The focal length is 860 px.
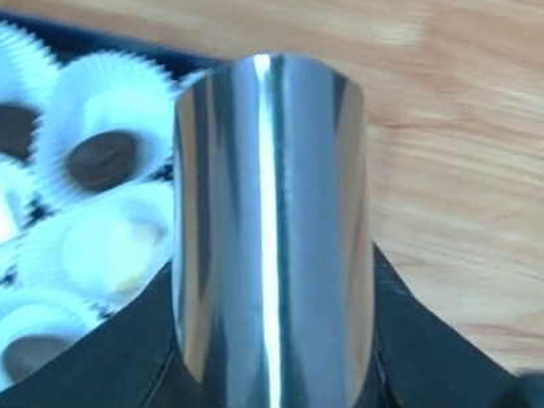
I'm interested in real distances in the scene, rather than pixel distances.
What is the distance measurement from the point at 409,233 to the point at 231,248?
30.5cm

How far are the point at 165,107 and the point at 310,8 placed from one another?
9.0cm

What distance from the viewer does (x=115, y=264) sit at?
15.43 inches

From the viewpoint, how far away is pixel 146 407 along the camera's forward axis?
8.1 centimetres

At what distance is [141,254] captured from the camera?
39.2cm

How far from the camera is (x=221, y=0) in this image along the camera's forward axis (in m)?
0.425

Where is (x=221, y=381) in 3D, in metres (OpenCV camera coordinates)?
(-0.006, 0.021, 0.106)

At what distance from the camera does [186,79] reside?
1.276ft

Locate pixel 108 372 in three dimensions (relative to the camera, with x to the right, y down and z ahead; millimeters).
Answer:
(-16, 17, 87)

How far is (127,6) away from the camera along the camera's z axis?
1.399 feet

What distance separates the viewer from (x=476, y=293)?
403 mm

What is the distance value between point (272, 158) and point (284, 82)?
0.011 metres

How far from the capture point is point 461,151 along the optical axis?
0.411 metres

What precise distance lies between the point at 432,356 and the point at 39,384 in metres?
0.040

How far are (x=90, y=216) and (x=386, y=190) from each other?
0.139 meters

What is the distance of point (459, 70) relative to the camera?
0.416 m

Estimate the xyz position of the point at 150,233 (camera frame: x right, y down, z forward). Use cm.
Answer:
(-5.5, 1.3, 39.3)
